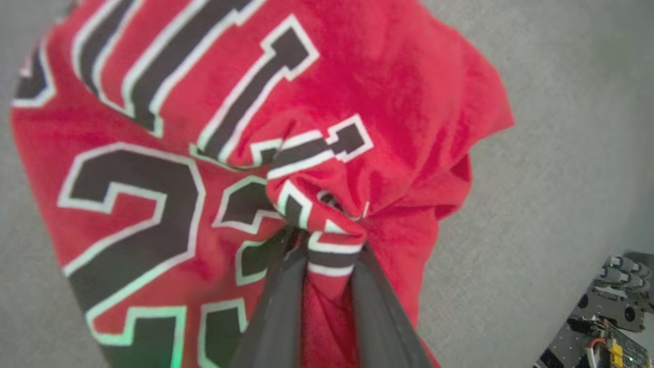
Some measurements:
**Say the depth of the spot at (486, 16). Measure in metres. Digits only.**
0.195

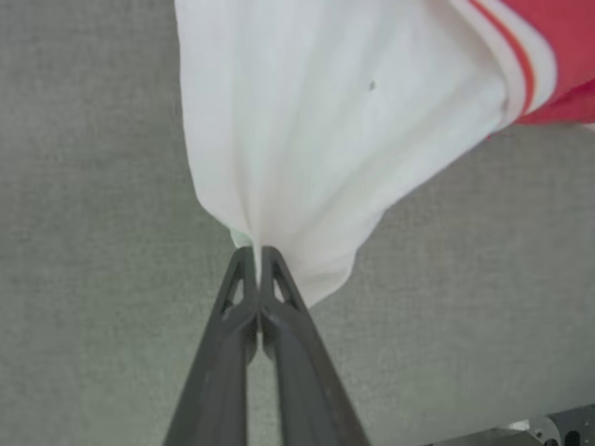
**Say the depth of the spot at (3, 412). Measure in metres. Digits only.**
0.156

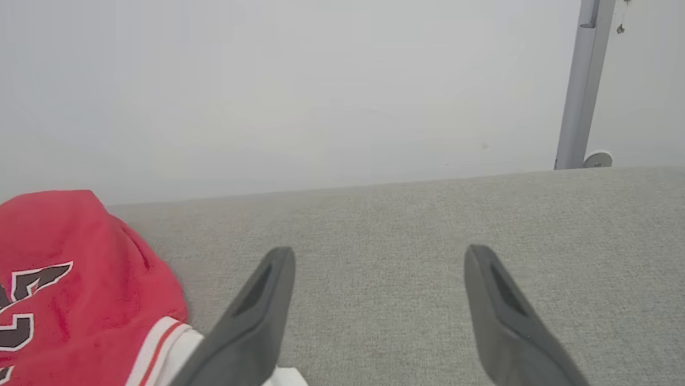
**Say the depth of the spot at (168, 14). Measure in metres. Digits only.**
0.511

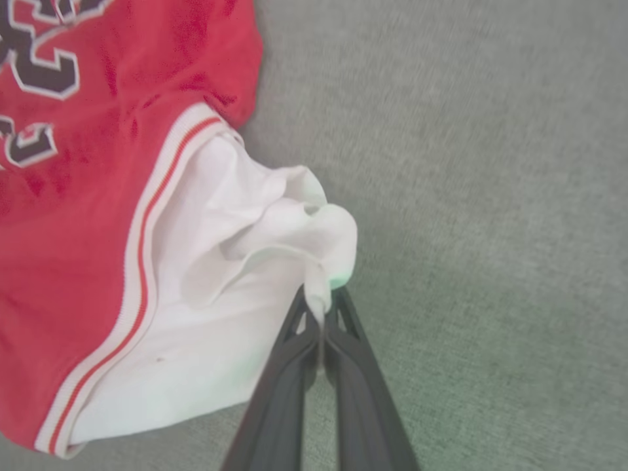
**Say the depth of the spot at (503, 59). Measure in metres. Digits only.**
0.155

